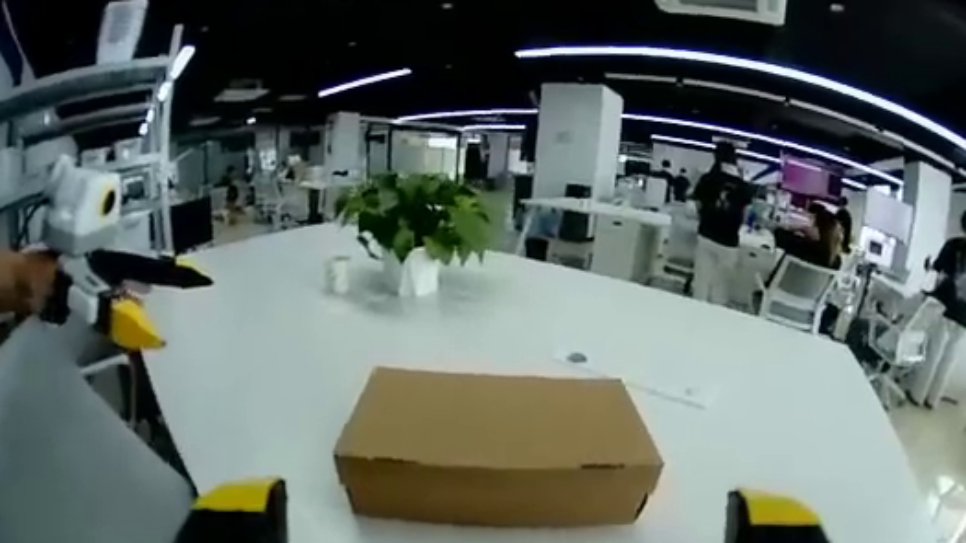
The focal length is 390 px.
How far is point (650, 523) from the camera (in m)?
0.344
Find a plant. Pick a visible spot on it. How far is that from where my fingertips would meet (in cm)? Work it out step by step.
Where the fingertips would meet: at (538, 466), depth ≈ 12.8 cm
Plant: at (413, 225), depth ≈ 82.6 cm
Forward = object depth − fingertip depth = 82.6 − 12.8 = 69.8 cm
Right of the fingertips ≈ -21.6 cm
Down from the fingertips ≈ -23.8 cm
Straight-line distance = √(forward² + right² + down²) = √(69.8² + (-21.6)² + (-23.8)²) = 76.8 cm
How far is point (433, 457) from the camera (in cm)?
30.7
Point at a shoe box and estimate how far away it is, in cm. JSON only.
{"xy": [497, 444], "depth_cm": 33.0}
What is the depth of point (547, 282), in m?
1.124
